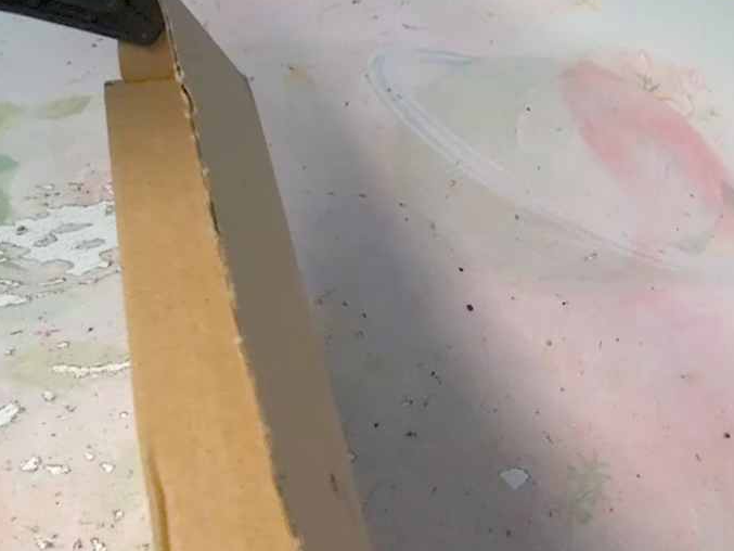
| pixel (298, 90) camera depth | 48.8 cm |
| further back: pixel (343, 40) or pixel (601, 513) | pixel (343, 40) |
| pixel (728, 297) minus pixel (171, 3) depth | 12.0 cm |
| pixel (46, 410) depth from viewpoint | 34.6 cm |
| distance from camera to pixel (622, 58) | 51.2 cm |
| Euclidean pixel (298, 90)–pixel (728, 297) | 28.4 cm |
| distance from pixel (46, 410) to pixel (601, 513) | 25.0 cm |
